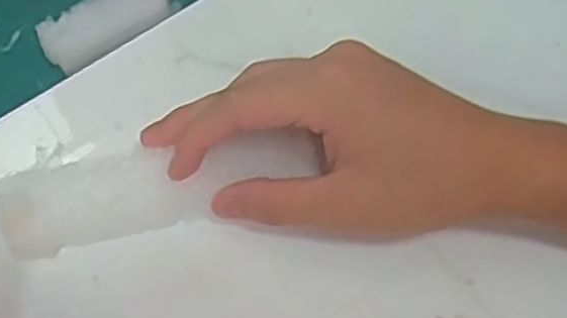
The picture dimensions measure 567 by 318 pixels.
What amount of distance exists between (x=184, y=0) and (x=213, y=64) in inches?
1.93

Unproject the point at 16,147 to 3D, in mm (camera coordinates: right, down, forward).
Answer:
(-126, -5, 339)

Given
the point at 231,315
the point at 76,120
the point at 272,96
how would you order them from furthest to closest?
the point at 76,120, the point at 231,315, the point at 272,96

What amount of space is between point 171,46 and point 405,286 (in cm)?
16.5

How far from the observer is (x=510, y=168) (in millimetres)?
291

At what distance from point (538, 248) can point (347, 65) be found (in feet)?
0.402

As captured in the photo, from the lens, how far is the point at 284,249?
0.328 meters

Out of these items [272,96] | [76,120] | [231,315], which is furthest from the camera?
[76,120]

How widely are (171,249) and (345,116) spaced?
0.102 metres

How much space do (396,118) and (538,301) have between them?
10.9 cm

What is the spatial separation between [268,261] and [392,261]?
0.055 m

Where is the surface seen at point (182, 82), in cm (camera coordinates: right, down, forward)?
(-5.0, -3.8, 36.3)

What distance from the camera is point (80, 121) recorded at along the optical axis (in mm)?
350

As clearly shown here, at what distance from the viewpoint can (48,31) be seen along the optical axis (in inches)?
14.16

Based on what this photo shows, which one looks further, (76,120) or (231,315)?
(76,120)

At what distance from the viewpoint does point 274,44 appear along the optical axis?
0.376m

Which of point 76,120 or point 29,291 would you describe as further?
point 76,120

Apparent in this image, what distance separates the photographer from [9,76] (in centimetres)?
37.1

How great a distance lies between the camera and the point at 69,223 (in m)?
0.307

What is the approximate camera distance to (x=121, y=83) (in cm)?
36.2

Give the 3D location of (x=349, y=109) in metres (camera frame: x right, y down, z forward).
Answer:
(0.025, -0.019, 0.282)

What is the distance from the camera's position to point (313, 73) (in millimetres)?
289
